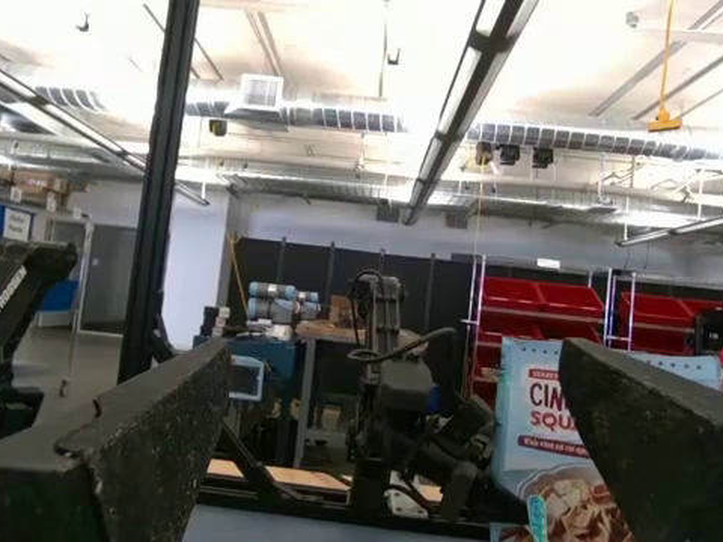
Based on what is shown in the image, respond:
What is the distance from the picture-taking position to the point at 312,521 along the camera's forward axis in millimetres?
657

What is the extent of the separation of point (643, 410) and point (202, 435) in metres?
0.077

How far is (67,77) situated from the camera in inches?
144.49

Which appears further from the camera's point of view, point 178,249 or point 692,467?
point 178,249

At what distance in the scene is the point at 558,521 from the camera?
51.4cm

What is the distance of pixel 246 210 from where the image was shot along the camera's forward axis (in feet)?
16.942

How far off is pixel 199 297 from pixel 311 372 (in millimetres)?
2515

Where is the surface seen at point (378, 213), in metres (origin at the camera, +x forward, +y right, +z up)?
(5.105, 0.176, 0.606)

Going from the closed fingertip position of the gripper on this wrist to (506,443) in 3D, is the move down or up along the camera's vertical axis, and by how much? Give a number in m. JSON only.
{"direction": "down", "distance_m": 0.173}

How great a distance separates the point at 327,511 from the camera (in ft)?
2.201

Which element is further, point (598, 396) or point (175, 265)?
point (175, 265)

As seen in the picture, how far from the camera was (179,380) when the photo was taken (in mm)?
81

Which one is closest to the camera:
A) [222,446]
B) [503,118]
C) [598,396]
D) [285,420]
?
[598,396]

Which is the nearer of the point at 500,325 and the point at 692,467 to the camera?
the point at 692,467

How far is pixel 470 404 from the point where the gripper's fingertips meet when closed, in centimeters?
48.9

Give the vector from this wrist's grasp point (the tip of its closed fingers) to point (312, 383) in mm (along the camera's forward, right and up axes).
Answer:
(2665, -291, -625)

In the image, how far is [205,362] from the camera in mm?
91

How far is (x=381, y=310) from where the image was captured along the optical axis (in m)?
0.738

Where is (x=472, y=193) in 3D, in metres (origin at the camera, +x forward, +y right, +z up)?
(4.924, 1.109, 0.780)

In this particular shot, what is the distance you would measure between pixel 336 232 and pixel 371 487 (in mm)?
4463

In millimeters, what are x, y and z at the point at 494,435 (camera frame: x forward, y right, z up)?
(579, 158, -196)

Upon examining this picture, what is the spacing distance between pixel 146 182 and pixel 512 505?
0.641m

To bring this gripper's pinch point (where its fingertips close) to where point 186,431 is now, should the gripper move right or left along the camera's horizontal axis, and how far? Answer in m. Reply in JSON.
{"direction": "left", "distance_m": 0.037}

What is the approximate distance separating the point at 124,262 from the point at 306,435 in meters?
3.032

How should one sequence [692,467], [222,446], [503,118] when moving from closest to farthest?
[692,467] → [222,446] → [503,118]

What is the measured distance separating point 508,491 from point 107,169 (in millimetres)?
5141

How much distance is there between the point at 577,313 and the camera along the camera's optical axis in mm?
3704
